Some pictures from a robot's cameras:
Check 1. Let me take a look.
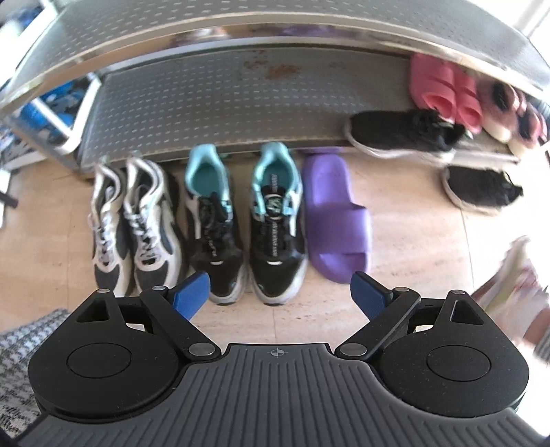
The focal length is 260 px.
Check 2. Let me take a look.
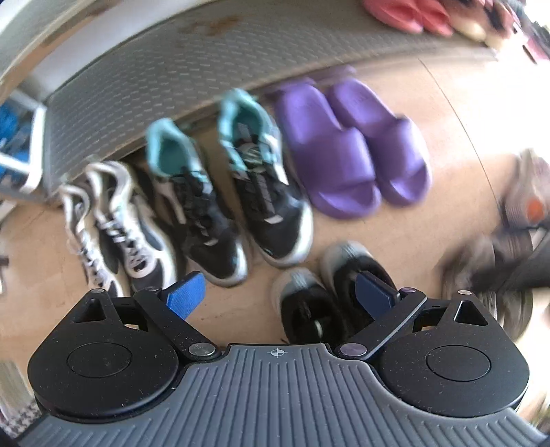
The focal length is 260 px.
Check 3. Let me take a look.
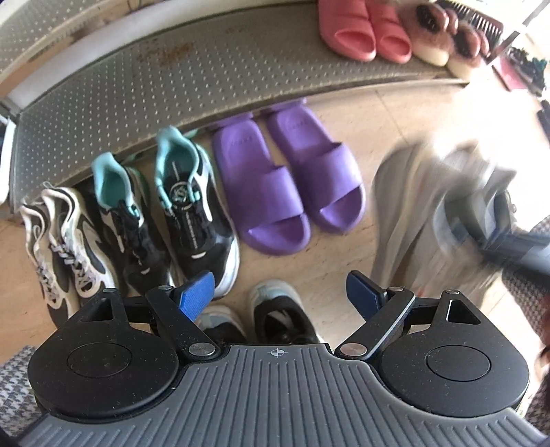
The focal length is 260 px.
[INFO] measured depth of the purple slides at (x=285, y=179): 348 millimeters
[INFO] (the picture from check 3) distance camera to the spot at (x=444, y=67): 461 millimeters
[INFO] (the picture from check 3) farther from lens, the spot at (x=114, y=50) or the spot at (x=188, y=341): the spot at (x=114, y=50)
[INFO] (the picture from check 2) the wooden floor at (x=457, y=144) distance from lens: 401 millimeters
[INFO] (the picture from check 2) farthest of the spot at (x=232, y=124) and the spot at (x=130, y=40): the spot at (x=130, y=40)
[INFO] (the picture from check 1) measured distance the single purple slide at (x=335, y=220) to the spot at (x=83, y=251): 502 millimeters
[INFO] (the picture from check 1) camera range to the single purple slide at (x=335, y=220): 397 millimeters
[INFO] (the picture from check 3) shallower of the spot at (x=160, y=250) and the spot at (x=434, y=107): the spot at (x=160, y=250)
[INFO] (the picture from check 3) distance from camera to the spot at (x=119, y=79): 381 millimeters
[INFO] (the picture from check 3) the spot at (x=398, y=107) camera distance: 482 millimeters
